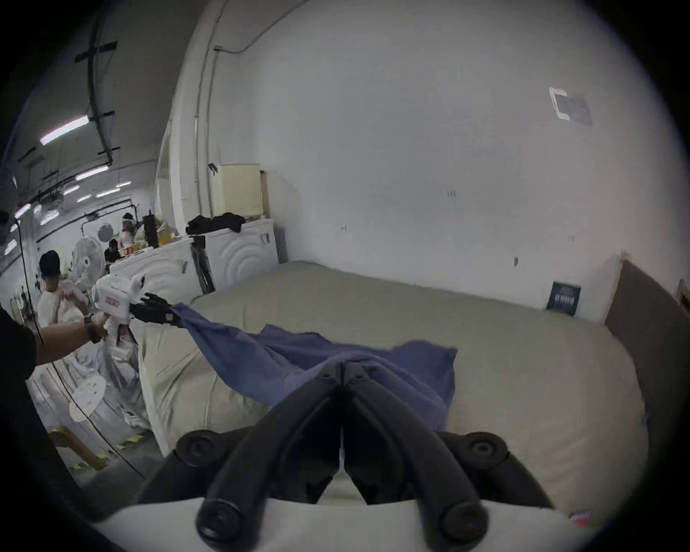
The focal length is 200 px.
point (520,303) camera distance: 74.0 cm.
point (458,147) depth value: 71.6 cm.
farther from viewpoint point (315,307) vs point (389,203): Point (389,203).
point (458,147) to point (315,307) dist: 96.3 cm.
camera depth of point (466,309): 71.8 cm.
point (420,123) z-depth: 76.9 cm.
